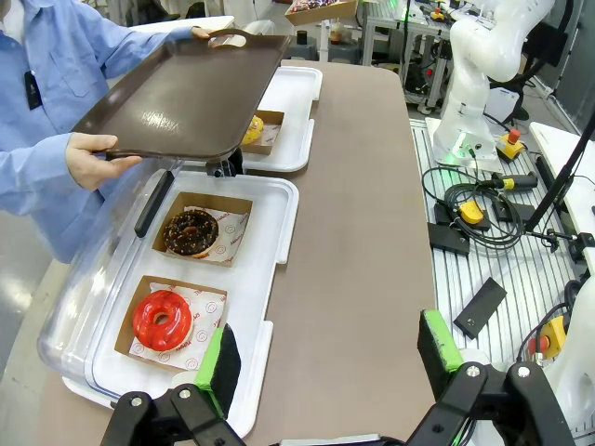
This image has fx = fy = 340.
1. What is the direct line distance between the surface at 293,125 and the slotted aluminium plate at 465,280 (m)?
Approx. 0.533 meters.
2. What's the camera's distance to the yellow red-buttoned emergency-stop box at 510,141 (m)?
Approx. 0.909 meters.
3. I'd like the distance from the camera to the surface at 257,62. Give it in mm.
Approx. 569 millimeters.
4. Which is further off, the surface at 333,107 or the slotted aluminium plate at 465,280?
The surface at 333,107.
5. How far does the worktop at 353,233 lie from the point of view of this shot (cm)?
Approx. 58.1 centimeters.
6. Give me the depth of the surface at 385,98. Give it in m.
Approx. 0.864 meters.
